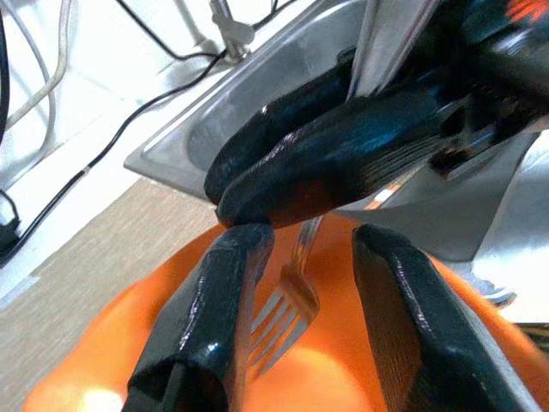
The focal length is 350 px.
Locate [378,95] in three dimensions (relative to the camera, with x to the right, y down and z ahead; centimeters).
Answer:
(2.6, -2.9, 8.9)

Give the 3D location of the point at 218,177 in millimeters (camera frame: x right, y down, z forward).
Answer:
(-21, -11, 119)

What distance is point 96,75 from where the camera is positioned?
45.2 centimetres

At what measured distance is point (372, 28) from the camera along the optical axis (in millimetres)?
81

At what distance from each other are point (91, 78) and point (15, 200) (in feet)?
0.588

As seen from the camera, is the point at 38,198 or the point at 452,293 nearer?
the point at 452,293

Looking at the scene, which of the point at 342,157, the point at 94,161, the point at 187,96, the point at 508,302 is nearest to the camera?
the point at 342,157

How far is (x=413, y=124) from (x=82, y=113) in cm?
48.2

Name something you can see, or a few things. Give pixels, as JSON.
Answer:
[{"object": "metal fork", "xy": [287, 313]}]

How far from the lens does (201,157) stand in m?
0.430

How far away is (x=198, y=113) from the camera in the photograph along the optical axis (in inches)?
18.52

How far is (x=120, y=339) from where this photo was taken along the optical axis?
17.6 centimetres

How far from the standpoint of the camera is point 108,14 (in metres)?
0.442

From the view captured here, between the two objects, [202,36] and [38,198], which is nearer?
[38,198]

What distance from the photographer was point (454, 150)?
0.101m

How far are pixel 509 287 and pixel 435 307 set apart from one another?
0.157m

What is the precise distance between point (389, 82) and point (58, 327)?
12.03 inches

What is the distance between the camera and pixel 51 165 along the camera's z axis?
43.1 cm
